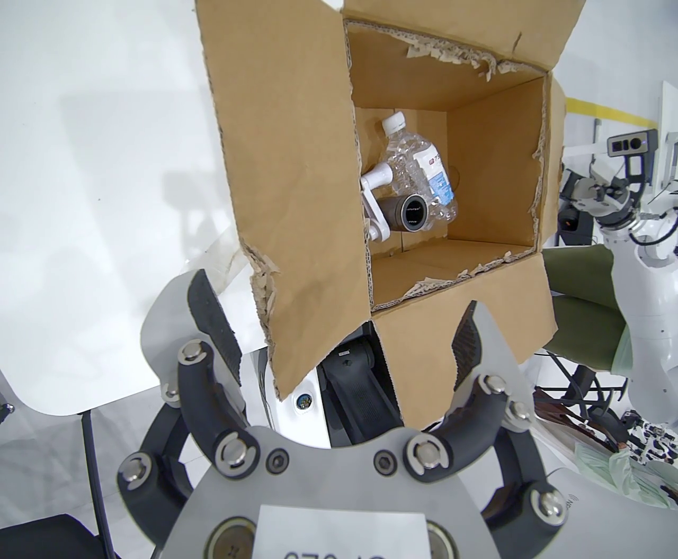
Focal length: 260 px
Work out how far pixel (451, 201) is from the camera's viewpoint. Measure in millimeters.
About 392 millimeters
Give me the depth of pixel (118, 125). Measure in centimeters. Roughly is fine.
About 24 centimeters
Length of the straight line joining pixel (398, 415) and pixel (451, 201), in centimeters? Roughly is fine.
About 73 centimeters
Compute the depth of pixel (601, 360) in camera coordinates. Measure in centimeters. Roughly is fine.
About 66 centimeters
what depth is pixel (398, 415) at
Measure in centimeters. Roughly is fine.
About 84 centimeters
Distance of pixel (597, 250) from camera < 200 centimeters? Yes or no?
Yes
